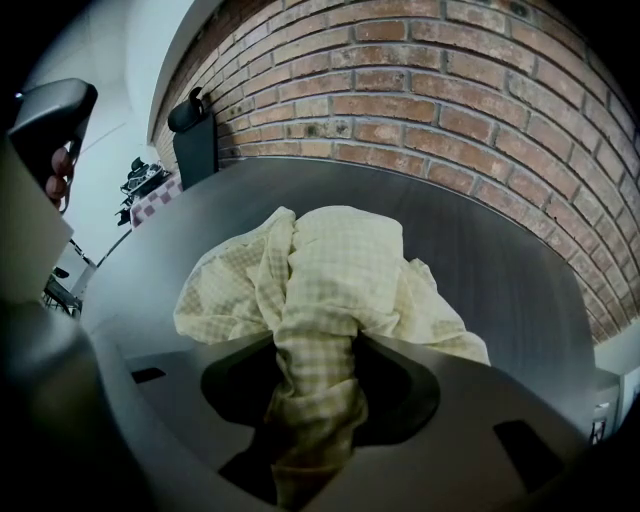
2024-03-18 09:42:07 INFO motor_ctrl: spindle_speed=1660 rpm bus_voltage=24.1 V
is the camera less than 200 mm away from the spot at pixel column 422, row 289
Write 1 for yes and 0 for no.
1
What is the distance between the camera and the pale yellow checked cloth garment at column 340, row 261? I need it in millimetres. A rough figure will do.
99
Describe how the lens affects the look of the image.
The wide-angle lens bends straight lines into curves and leaves the corners dark.
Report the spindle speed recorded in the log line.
The recorded spindle speed is 1660 rpm.
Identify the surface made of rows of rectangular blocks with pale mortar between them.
It is a brick wall.
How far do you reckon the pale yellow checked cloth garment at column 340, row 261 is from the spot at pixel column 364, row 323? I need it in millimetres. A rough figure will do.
42
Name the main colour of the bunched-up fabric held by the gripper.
Pale yellow
